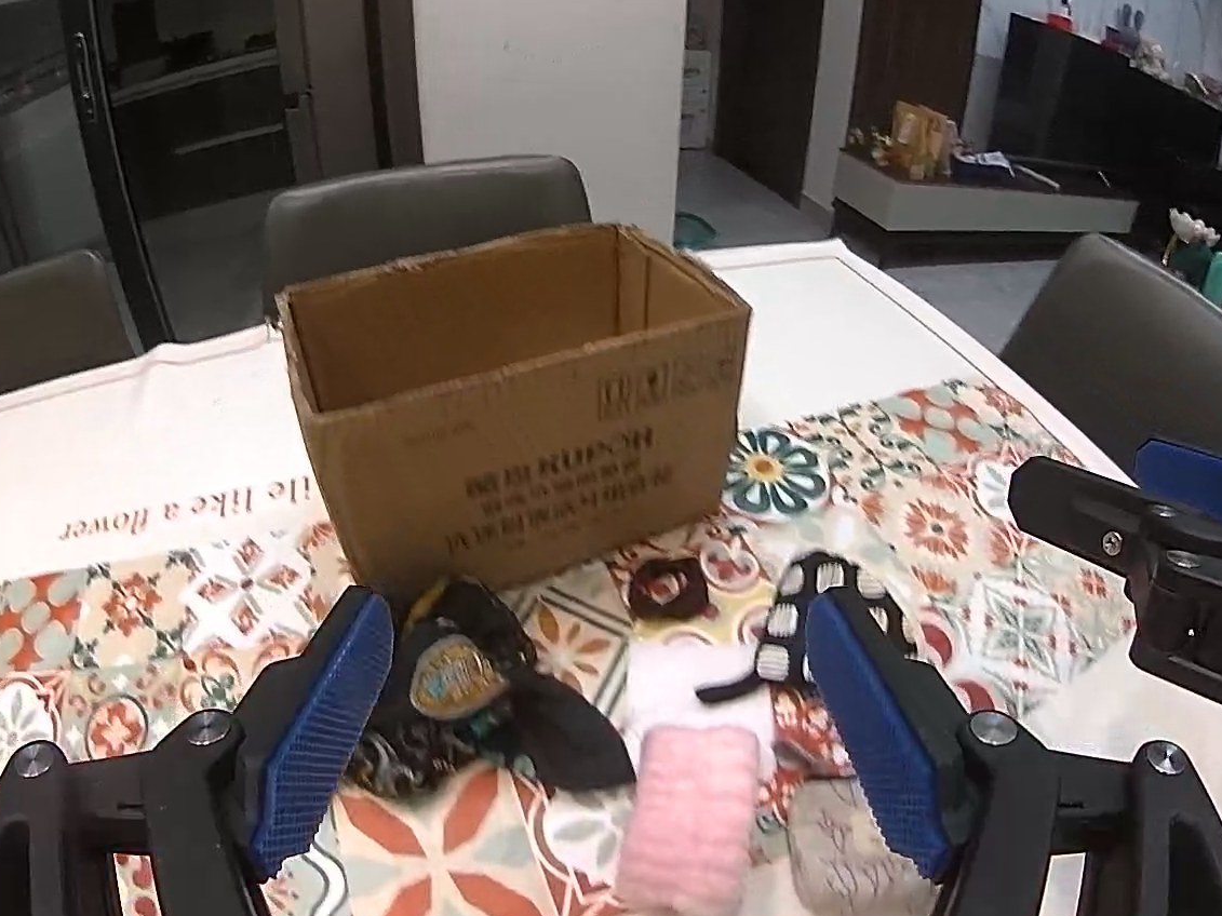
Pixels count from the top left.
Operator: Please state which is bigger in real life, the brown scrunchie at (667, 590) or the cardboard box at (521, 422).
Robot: The cardboard box
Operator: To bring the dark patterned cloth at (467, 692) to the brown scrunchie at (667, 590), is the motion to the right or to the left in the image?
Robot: Right
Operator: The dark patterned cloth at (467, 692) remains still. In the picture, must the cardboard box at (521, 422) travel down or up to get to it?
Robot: Down
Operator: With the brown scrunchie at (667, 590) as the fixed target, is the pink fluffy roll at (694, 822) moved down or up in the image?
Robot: Up
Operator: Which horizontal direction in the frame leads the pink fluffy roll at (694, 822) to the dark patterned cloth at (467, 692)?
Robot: Left
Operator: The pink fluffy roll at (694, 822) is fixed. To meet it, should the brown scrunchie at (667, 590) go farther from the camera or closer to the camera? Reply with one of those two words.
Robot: Closer
